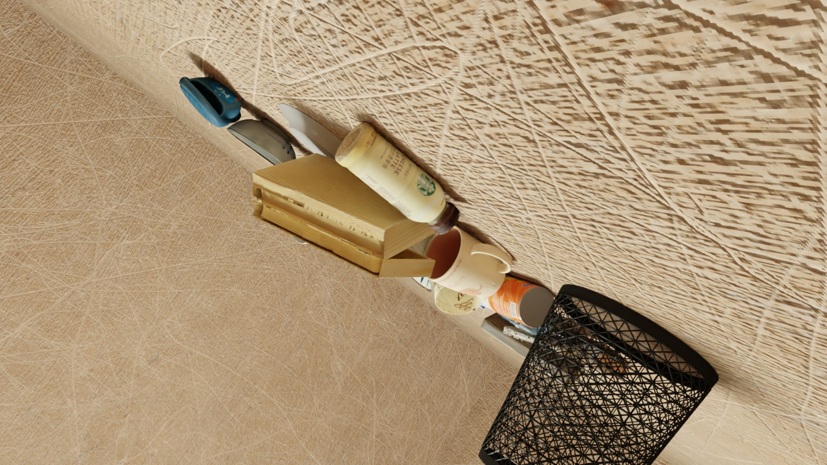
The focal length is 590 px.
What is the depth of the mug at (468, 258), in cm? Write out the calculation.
Opposite edges: (428, 245), (502, 283)
Real size parallel to the image plane ≈ 12.0 cm
Size in the image = √((502 - 428)² + (283 - 245)²) = 83 px
Distance from the camera = focal length × real size / size in the image = 590 × 12.0 / 83 = 85.3 cm
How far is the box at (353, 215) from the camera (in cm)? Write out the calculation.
Opposite edges: (252, 174), (433, 261)
Real size parallel to the image plane ≈ 28.0 cm
Size in the image = √((433 - 252)² + (261 - 174)²) = 201 px
Distance from the camera = focal length × real size / size in the image = 590 × 28.0 / 201 = 82.2 cm
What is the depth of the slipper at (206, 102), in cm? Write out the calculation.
Opposite edges: (182, 77), (229, 124)
Real size parallel to the image plane ≈ 12.0 cm
Size in the image = √((229 - 182)² + (124 - 77)²) = 66 px
Distance from the camera = focal length × real size / size in the image = 590 × 12.0 / 66 = 107.3 cm
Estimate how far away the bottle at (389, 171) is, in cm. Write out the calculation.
Opposite edges: (345, 136), (451, 227)
Real size parallel to the image plane ≈ 16.5 cm
Size in the image = √((451 - 345)² + (227 - 136)²) = 140 px
Distance from the camera = focal length × real size / size in the image = 590 × 16.5 / 140 = 69.5 cm
